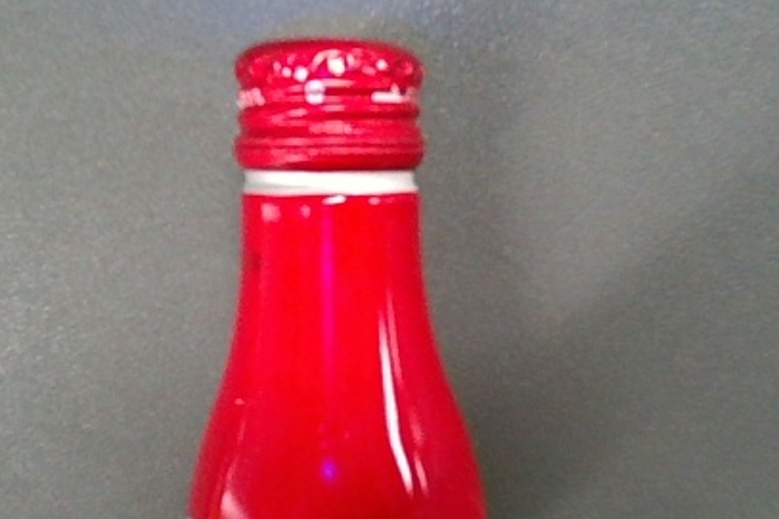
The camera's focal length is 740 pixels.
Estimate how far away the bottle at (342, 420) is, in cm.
11.4
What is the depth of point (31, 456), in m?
0.14
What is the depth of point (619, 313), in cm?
14.0
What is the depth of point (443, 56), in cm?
13.0
